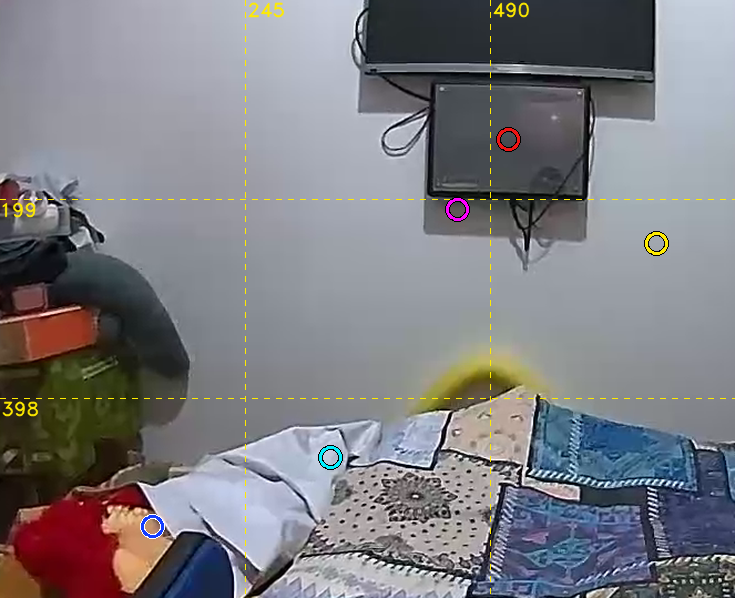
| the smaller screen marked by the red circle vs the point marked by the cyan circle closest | the point marked by the cyan circle |
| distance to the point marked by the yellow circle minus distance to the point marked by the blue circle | 0.94 m |
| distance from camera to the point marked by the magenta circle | 1.78 m |
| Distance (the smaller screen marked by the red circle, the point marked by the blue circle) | 1.28 m |
